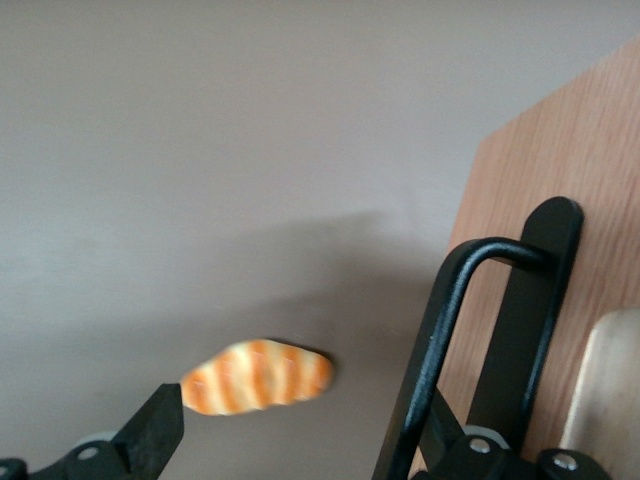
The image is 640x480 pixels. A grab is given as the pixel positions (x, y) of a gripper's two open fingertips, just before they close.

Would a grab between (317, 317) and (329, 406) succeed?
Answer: No

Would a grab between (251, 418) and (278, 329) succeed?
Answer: Yes

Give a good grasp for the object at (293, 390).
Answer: [[255, 327], [266, 414]]

